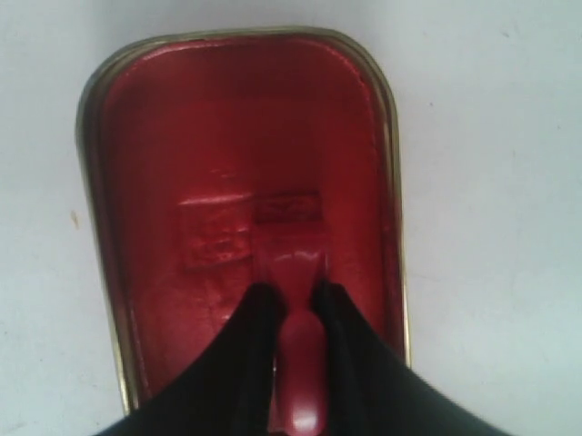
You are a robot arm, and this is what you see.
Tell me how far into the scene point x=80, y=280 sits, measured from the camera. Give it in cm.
13.2 centimeters.
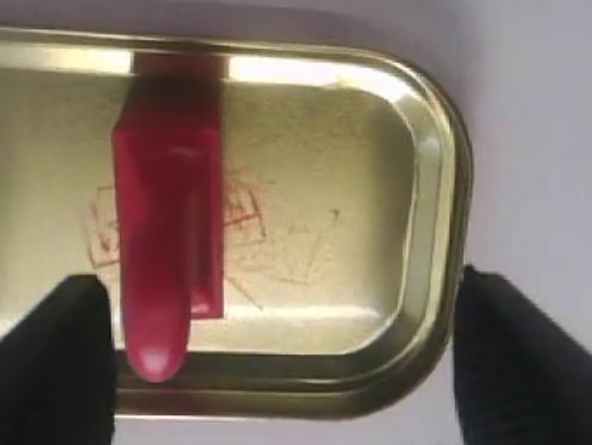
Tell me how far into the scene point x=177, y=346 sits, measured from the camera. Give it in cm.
15.0 centimeters.
